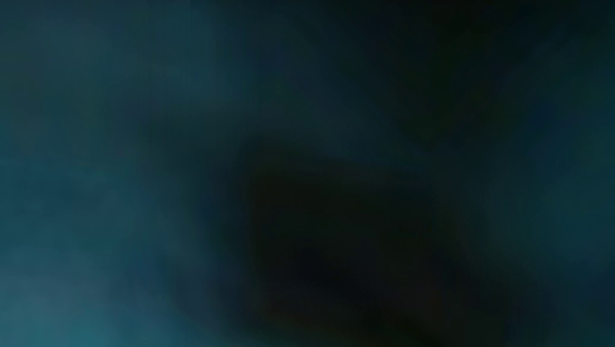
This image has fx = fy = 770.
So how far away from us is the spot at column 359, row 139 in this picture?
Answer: 26.9 centimeters
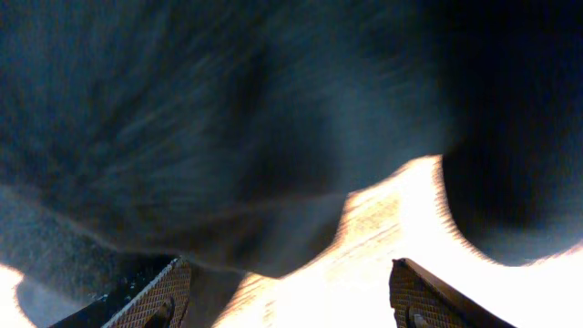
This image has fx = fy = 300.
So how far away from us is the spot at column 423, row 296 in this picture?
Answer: 7.3 centimeters
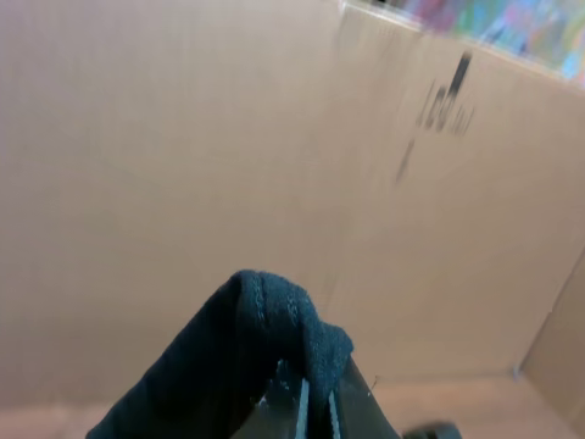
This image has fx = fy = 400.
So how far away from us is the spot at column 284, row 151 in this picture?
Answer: 59.3 centimeters
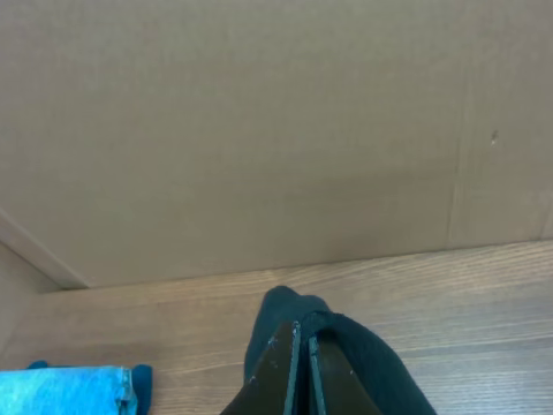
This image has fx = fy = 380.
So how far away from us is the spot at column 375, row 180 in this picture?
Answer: 50.6 centimeters
